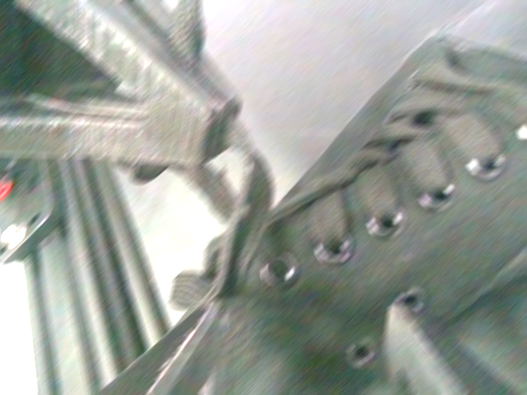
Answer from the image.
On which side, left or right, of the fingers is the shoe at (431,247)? Right
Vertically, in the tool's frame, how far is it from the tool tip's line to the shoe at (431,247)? Up: 0.8 cm
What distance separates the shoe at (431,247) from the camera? 11.2 cm
